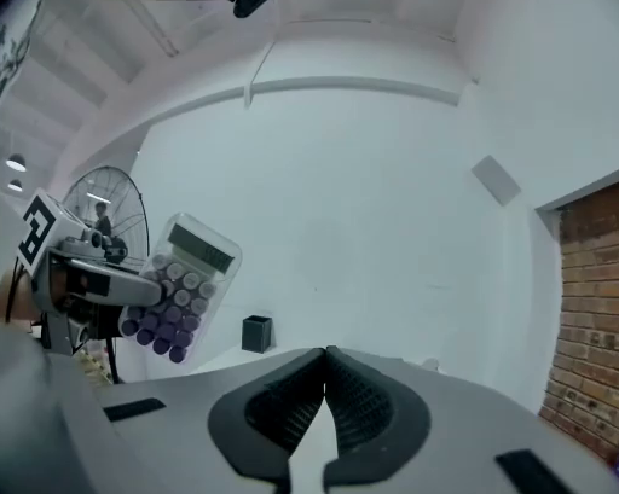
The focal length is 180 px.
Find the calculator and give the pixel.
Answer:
[180, 288]

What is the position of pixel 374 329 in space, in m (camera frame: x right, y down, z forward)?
(0.273, 0.352, 0.707)

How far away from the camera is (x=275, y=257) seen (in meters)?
0.843

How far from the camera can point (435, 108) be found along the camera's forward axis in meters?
0.836

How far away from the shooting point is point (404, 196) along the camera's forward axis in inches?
30.87

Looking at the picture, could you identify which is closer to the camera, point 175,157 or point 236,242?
point 236,242

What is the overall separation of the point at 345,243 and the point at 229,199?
66.1 cm

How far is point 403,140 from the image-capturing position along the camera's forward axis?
83.4cm

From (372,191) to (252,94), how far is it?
44.30 inches

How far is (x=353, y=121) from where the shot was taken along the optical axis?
90.3 centimetres

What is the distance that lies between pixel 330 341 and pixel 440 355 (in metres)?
0.512

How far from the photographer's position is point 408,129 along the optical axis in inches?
33.09

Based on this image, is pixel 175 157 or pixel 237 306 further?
pixel 175 157

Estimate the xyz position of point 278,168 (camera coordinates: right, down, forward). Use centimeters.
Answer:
(-16.6, -41.5, 92.5)

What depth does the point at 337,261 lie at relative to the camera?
0.788m

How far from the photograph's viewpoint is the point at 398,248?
749 mm

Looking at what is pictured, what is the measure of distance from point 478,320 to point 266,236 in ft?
3.592

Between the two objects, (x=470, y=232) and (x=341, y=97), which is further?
(x=341, y=97)
